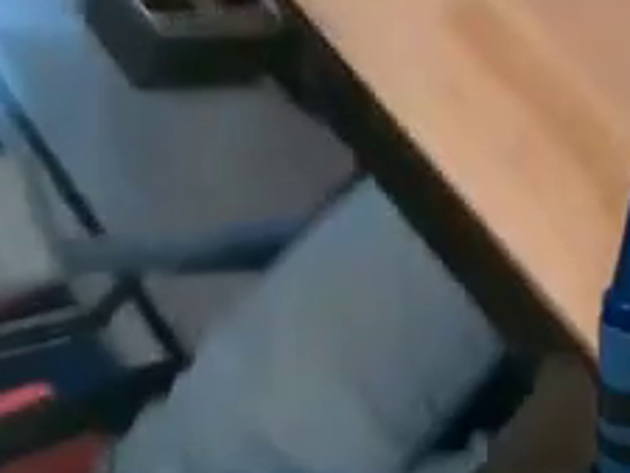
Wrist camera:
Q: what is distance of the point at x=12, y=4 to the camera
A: Roughly 2.420 meters
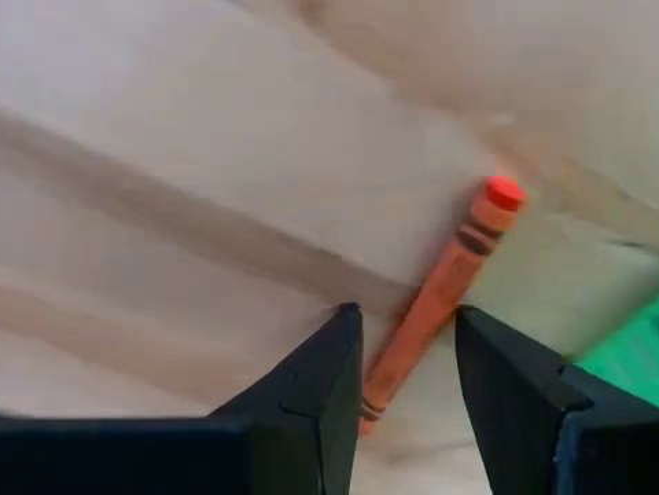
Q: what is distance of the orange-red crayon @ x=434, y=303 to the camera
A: Roughly 0.104 meters
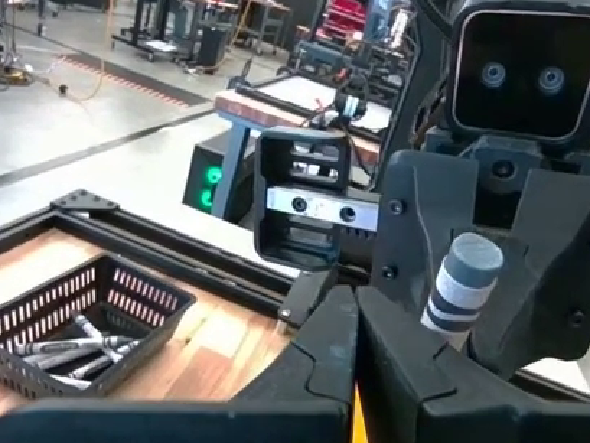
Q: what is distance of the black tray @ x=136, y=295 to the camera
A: Roughly 0.481 meters
